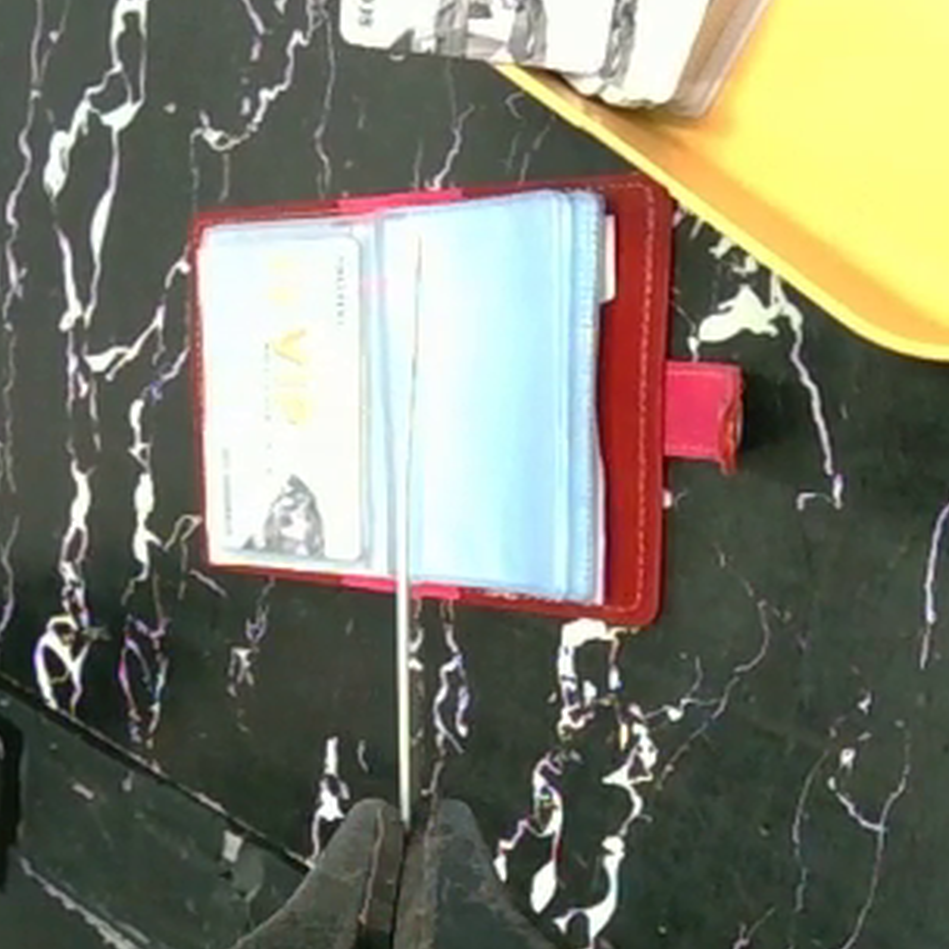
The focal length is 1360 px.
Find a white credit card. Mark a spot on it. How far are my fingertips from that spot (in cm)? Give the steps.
Where the fingertips would meet: at (405, 830), depth ≈ 14.9 cm
White credit card: at (276, 279), depth ≈ 37.0 cm
Ahead = object depth - fingertip depth = 37.0 - 14.9 = 22.1 cm
Right of the fingertips ≈ -4.7 cm
Down from the fingertips ≈ -12.4 cm
Distance = √(ahead² + right² + down²) = √(22.1² + (-4.7)² + (-12.4)²) = 25.8 cm
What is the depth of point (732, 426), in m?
0.28
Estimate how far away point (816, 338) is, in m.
0.29
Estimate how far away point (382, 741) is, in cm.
39.0
